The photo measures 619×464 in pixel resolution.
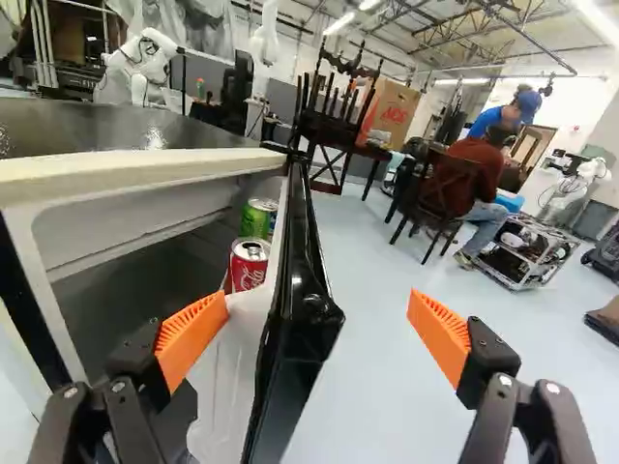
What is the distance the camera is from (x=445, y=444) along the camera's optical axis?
32.33 inches

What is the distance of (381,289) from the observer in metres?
1.562

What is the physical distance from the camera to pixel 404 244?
2.347 m

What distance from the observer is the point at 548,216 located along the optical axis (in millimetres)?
2117

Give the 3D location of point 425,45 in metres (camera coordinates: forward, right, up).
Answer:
(6.597, 3.069, 5.668)

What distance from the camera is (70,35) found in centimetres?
326.4

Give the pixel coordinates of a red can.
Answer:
(248, 264)

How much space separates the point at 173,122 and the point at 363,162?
391.4cm

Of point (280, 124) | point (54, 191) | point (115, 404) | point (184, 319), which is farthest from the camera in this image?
point (280, 124)

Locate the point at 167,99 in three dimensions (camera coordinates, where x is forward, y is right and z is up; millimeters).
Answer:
(2141, -1422, 1334)

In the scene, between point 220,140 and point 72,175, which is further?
point 220,140

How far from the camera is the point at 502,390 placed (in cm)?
9.8

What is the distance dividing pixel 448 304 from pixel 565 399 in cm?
176.0

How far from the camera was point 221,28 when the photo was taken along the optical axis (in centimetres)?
307.4

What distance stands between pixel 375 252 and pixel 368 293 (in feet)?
1.971

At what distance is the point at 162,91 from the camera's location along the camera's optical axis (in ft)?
6.985

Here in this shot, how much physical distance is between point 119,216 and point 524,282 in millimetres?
2776

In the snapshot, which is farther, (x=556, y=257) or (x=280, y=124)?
(x=280, y=124)

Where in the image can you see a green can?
(255, 218)
